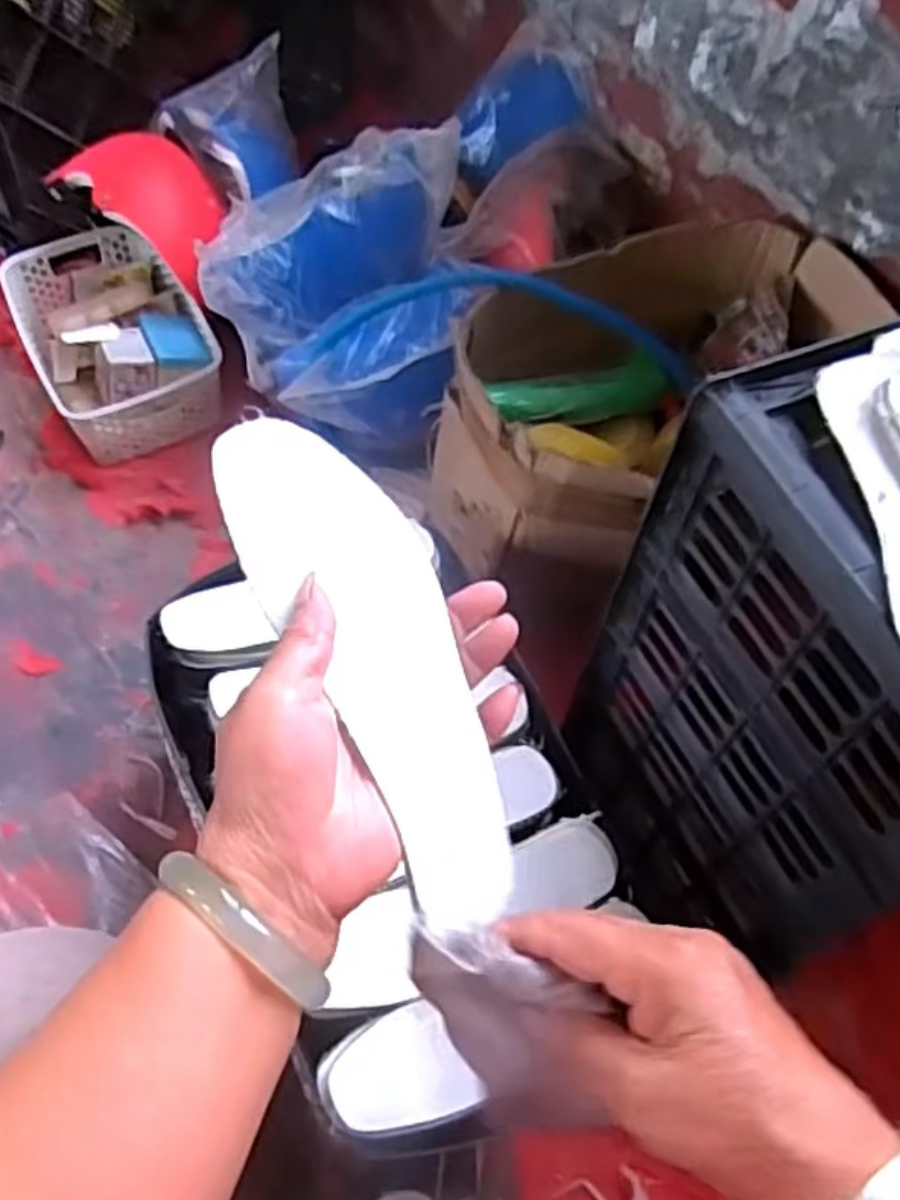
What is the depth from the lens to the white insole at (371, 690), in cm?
37.0
